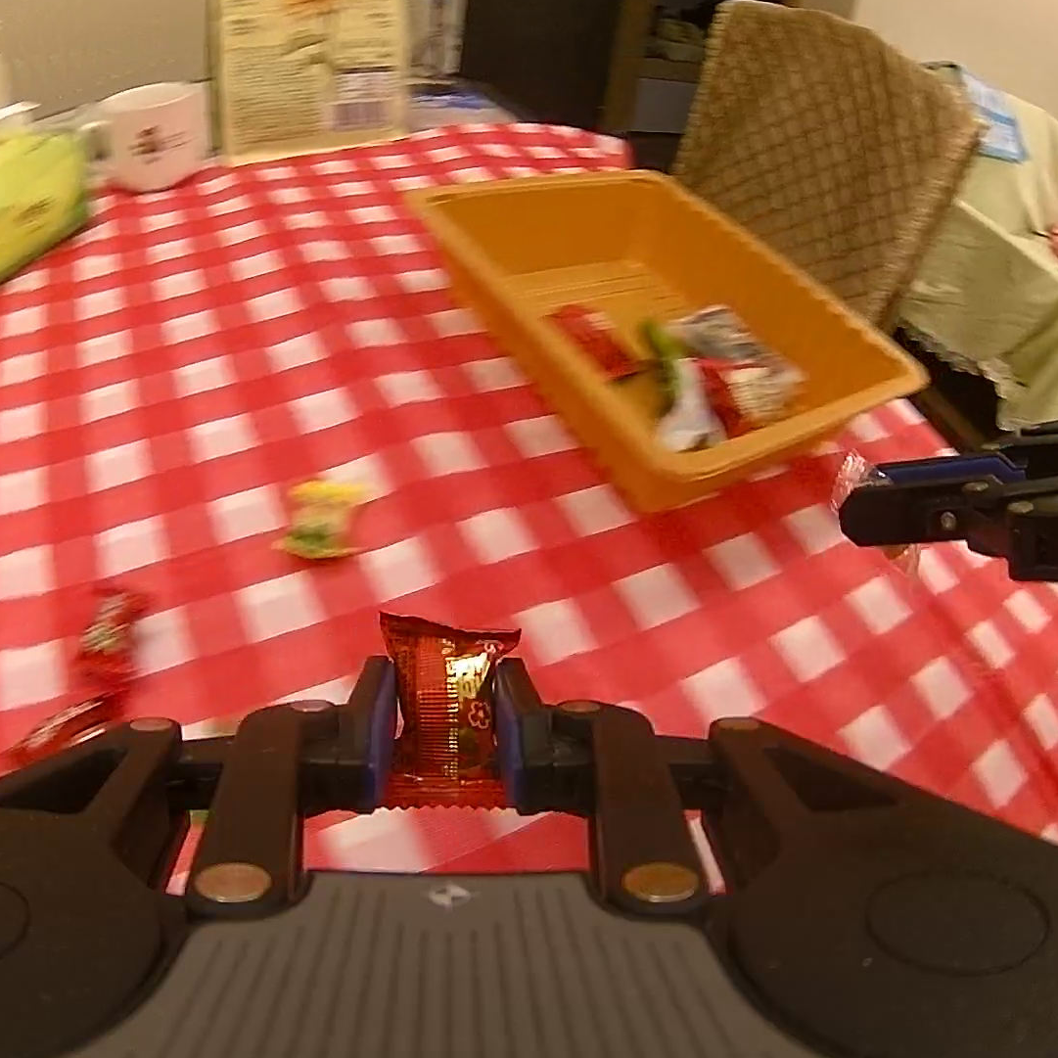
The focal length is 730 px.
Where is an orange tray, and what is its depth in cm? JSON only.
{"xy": [713, 455], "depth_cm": 29.5}
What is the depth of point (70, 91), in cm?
103.9
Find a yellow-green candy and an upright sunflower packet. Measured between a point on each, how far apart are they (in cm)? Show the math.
Yellow-green candy: pixel (326, 519), depth ≈ 32.2 cm
Upright sunflower packet: pixel (311, 39), depth ≈ 59.4 cm
Difference in the image plane ≈ 45.4 cm
Depth difference = 59.4 - 32.2 = 27.2 cm
Total distance = sqrt(difference in the image plane^2 + depth difference^2) = sqrt(45.4^2 + 27.2^2) = 52.9 cm
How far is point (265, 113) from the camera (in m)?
0.61
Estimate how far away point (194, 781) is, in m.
0.09
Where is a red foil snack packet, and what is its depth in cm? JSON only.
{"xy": [450, 710], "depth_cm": 14.3}
